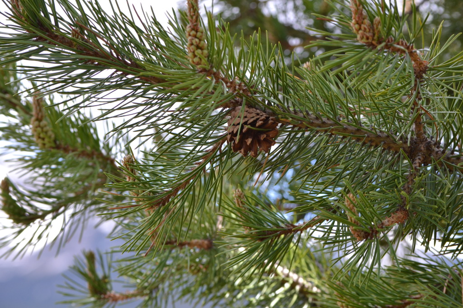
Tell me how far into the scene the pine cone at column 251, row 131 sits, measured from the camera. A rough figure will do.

It's about 44 cm away.

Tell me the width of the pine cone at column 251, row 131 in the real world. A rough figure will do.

It measures about 4 cm.

